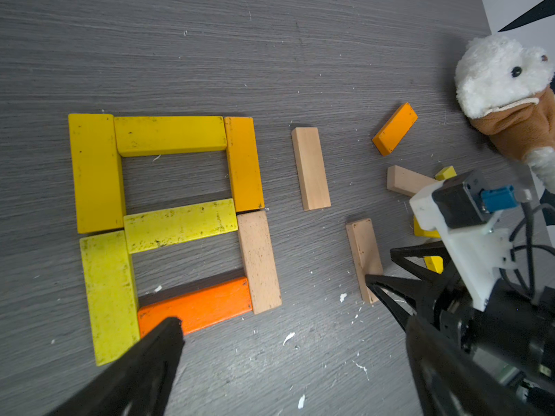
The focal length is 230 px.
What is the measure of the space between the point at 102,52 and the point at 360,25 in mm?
342

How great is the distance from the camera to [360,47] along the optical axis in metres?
0.337

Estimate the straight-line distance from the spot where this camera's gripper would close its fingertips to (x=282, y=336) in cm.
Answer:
16.5

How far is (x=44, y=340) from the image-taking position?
0.182 metres

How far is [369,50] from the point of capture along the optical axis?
1.125 feet

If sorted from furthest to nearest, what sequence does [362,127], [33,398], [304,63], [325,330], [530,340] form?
[362,127]
[304,63]
[325,330]
[33,398]
[530,340]

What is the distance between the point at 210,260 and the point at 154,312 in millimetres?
58

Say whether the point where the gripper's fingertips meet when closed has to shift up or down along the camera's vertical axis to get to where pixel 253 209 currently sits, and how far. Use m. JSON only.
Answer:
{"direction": "up", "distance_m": 0.046}

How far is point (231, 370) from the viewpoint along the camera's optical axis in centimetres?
22.3

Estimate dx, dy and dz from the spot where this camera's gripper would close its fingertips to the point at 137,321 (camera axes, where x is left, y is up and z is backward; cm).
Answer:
(11.5, -3.6, -9.5)

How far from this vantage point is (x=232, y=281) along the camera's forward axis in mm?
221

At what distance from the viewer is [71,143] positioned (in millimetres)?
189

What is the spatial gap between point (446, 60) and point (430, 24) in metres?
0.070

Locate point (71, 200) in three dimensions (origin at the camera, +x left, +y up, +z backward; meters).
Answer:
(0.167, 0.006, -0.197)

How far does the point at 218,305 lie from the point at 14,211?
6.62 inches

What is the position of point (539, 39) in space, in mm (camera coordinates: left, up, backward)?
(-560, 338, -458)

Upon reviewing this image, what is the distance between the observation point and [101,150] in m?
0.195

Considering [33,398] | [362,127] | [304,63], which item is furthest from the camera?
[362,127]

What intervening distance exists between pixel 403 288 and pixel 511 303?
0.073m

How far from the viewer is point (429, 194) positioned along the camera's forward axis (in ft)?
0.577

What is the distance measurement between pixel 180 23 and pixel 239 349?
318 mm

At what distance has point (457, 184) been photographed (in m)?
0.166

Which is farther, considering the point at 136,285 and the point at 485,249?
the point at 136,285

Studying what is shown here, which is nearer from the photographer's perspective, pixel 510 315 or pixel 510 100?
pixel 510 315

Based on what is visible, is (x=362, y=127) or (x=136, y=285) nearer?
(x=136, y=285)

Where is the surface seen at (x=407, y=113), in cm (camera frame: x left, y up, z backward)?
(-19.3, 13.2, -33.2)

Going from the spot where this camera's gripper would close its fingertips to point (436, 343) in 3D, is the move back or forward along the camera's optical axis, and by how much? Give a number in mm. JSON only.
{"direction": "back", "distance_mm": 21}
